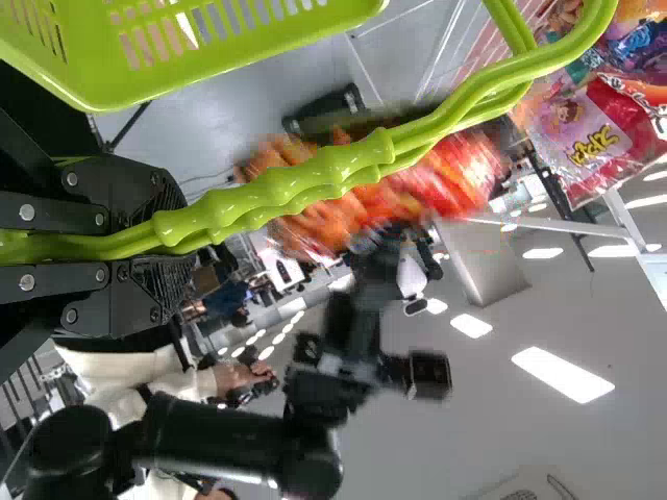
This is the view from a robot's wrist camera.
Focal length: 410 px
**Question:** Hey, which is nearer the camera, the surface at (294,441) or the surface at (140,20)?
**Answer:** The surface at (140,20)

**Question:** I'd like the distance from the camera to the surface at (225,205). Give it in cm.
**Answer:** 15.0 cm

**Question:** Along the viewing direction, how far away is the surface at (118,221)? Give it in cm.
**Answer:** 15.8 cm

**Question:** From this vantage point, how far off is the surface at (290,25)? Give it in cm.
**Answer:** 30.7 cm

